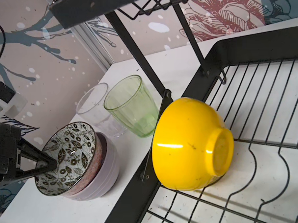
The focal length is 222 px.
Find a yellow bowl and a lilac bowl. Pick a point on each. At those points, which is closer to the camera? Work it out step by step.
Yellow bowl: at (186, 148), depth ~ 23.2 cm
Lilac bowl: at (107, 173), depth ~ 36.0 cm
Depths: 23.2 < 36.0
Closer: yellow bowl
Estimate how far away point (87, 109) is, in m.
0.460
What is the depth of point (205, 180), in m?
0.249
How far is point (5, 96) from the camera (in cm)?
33.4
